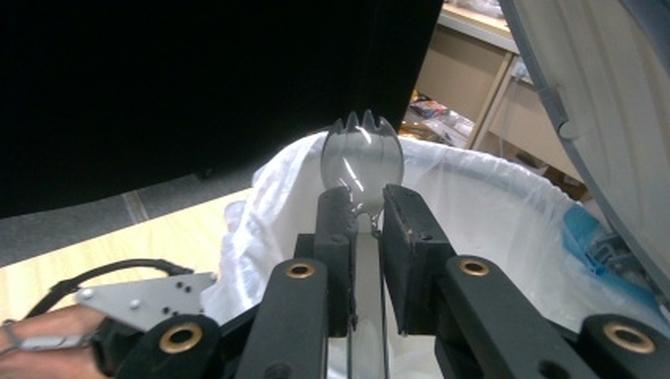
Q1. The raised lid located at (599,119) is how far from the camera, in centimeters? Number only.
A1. 17.3

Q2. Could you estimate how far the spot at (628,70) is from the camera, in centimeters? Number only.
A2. 14.4

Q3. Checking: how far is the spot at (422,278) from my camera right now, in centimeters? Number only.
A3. 7.7

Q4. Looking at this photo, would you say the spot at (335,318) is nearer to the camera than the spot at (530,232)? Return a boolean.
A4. True

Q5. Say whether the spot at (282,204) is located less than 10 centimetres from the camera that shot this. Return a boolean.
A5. False

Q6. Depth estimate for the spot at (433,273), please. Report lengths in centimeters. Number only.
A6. 7.6

